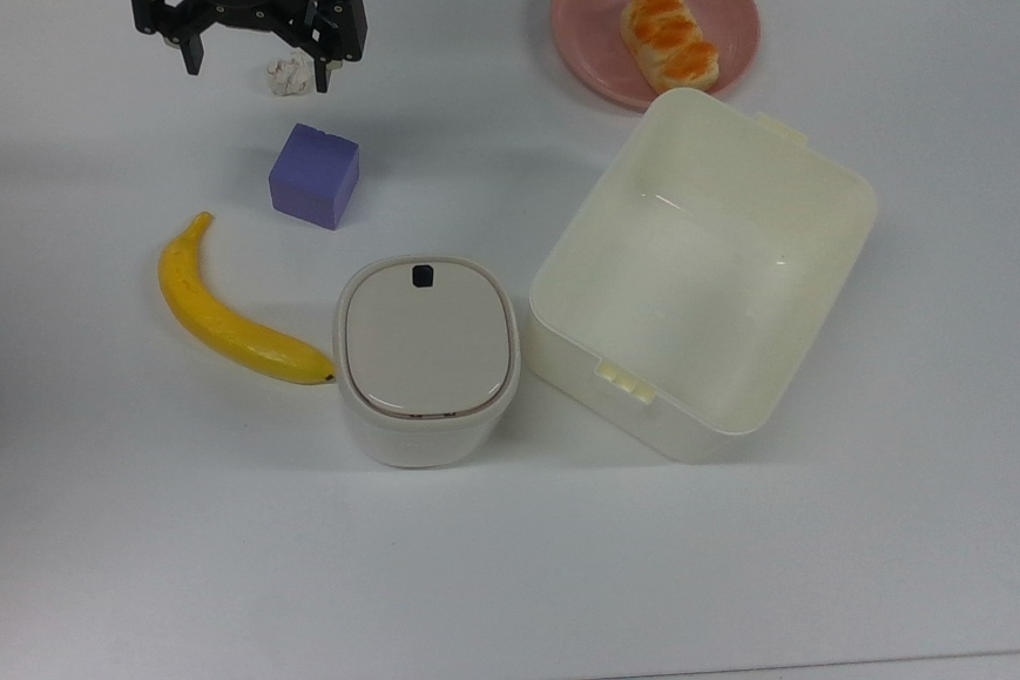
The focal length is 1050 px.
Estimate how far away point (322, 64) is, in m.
0.70
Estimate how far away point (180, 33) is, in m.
0.70
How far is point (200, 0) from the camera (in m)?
0.66
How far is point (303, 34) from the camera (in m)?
0.68
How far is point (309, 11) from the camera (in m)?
0.68
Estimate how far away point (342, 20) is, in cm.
65.6
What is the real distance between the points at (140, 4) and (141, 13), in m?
0.009
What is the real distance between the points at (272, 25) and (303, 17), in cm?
2.9
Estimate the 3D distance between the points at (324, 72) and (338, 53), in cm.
2.6
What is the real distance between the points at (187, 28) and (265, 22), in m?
0.06
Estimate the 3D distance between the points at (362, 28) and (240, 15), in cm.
8.1
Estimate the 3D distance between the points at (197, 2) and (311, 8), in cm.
7.4
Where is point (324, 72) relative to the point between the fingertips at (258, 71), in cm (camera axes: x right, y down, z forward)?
4.8, 0.5, -2.4
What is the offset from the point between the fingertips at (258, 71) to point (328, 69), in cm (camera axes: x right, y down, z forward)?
5.1, 0.4, -2.7
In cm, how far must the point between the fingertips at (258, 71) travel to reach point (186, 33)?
6.5
